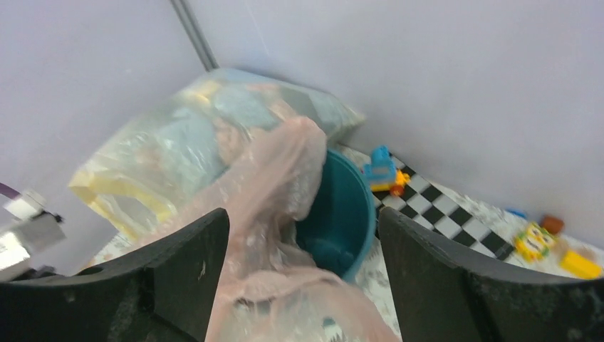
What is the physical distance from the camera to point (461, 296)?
2.76 inches

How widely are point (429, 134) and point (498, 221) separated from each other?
228mm

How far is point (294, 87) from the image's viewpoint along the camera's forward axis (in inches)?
26.13

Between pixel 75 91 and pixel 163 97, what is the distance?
19.9 cm

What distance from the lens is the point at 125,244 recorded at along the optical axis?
75.8 cm

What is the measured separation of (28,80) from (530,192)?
952mm

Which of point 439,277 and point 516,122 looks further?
point 516,122

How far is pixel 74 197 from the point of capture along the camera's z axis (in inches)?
27.85

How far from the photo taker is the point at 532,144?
49.1 centimetres

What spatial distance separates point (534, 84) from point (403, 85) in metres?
0.196

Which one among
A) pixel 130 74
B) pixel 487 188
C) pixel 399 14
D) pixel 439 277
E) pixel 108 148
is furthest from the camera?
pixel 130 74

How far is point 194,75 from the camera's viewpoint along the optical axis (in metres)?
0.844

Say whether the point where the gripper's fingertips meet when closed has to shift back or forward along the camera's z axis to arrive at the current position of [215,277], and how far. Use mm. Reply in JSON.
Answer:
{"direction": "back", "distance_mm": 24}

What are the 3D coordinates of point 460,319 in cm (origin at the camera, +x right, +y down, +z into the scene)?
(3.6, 3.4, 7.1)

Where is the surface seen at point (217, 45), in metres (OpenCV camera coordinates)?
(-0.223, -0.330, 0.784)

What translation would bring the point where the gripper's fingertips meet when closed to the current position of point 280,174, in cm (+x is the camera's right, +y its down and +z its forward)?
(-2.9, -1.9, 22.2)

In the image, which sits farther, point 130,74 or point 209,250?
point 130,74

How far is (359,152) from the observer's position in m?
0.781

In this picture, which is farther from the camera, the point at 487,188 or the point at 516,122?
the point at 487,188

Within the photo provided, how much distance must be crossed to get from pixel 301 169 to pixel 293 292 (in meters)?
0.163

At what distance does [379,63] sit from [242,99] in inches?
10.30

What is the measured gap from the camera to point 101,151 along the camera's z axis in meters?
0.502

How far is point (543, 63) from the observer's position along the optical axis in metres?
0.397

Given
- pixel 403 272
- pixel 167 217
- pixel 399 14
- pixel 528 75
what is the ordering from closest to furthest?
pixel 403 272
pixel 528 75
pixel 399 14
pixel 167 217

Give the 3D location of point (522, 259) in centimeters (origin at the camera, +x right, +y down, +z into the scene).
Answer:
(40.1, 15.7, 56.2)

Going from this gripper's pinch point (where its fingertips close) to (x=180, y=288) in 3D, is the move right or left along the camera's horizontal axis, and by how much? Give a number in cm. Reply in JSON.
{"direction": "left", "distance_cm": 3.7}

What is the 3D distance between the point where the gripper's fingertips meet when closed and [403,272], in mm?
55
